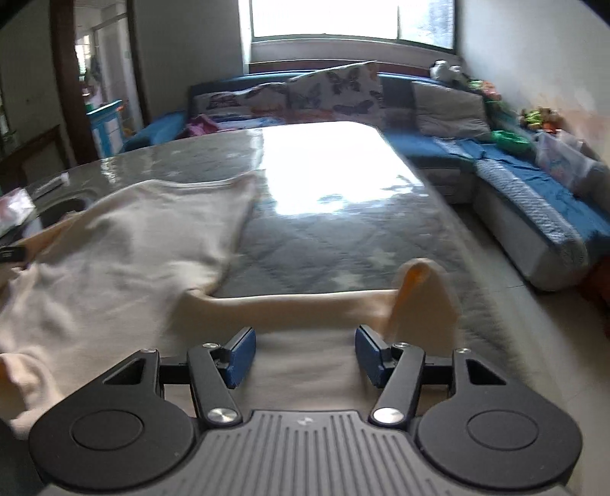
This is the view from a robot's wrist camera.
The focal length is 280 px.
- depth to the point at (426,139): 5 ft
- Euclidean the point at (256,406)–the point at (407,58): 10 ft
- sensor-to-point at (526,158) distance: 4 ft
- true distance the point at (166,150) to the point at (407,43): 9 ft
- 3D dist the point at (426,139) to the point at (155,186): 6 ft
